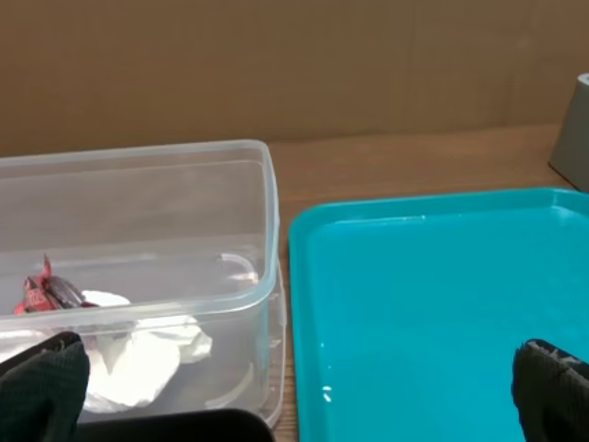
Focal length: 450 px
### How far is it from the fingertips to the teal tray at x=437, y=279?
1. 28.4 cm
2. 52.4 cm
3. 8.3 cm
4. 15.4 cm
1

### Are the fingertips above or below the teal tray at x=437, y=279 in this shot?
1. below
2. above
1

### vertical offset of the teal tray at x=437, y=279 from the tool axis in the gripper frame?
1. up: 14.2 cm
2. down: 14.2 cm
2

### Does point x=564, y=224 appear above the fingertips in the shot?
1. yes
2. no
1

